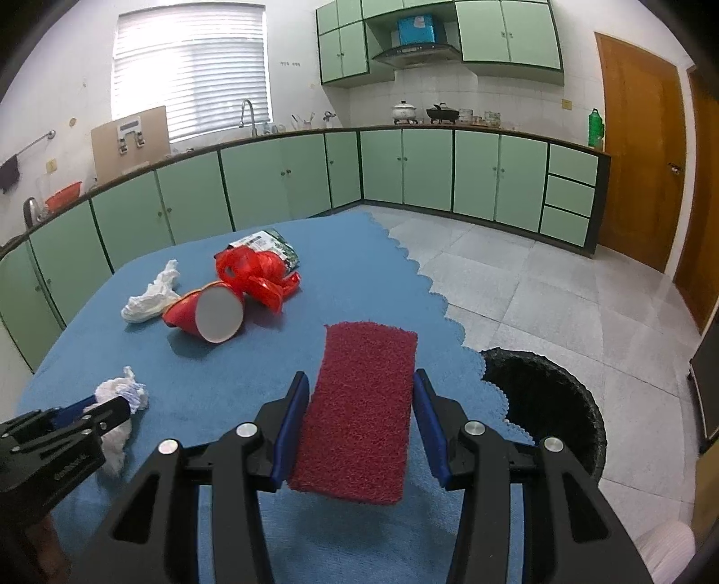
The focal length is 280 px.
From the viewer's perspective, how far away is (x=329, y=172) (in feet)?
7.20

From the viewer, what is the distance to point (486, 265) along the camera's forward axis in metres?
1.43

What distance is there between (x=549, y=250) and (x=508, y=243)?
325 millimetres

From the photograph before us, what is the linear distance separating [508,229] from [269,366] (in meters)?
2.14

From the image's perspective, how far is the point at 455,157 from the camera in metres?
1.83

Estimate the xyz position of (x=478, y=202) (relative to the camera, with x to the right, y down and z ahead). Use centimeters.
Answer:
(91.9, -80.8, 191.8)

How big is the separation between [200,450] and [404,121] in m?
2.77

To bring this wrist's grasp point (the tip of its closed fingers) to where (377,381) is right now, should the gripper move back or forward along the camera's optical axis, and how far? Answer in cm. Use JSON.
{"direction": "back", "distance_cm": 2.0}

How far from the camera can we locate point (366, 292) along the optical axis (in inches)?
10.87

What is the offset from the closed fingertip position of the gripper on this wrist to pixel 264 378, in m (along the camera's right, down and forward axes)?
(-0.072, 0.017, 0.062)

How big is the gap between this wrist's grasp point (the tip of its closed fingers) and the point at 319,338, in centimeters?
10.3

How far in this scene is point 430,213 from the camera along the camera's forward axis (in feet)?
7.39

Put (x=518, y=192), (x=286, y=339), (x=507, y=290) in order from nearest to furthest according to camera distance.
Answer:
(x=286, y=339), (x=507, y=290), (x=518, y=192)

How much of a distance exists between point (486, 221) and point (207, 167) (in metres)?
2.05

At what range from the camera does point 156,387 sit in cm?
18.2

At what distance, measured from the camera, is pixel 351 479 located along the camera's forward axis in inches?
3.10

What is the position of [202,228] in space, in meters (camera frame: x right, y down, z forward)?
(-1.021, -0.497, 1.530)

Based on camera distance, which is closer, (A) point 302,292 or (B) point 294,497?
(B) point 294,497

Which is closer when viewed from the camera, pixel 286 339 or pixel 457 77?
pixel 286 339

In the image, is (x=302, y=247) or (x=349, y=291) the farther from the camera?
(x=302, y=247)

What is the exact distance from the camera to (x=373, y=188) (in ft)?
8.22

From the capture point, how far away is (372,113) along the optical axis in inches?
101.41

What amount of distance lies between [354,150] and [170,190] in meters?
1.70

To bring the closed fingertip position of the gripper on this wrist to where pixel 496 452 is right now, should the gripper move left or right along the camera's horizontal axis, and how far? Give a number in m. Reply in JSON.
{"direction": "right", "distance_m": 0.036}

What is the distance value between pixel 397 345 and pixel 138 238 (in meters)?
1.75

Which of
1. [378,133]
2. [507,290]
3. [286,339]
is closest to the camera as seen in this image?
[286,339]

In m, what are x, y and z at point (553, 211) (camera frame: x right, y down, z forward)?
(1.376, -0.675, 1.539)
